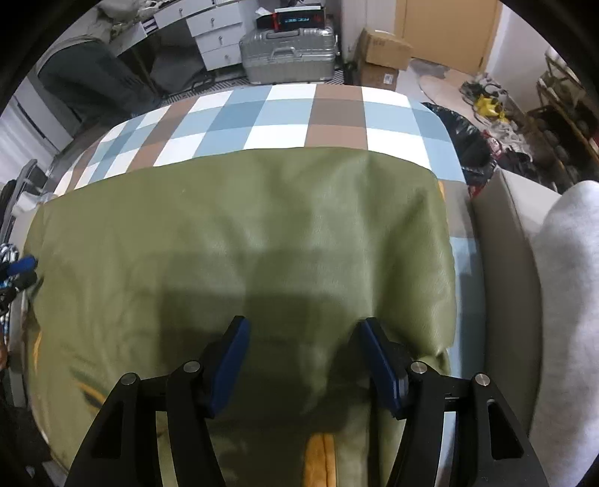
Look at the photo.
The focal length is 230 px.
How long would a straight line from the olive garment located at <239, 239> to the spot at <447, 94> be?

139.4 centimeters

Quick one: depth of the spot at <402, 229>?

13.0 centimeters

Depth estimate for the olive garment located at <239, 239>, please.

14.0 centimeters

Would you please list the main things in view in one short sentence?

In view are an olive green item on a checkered cloth, gripper fingers, white drawers, a silver case, a cardboard box and shoes.

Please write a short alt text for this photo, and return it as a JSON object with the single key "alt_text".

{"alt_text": "Two black and blue gripper fingers above an olive green item spread on a checkered cloth in a cluttered room."}

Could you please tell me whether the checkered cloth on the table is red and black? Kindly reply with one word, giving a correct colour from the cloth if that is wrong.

Blue

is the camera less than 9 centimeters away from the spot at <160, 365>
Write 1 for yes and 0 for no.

0

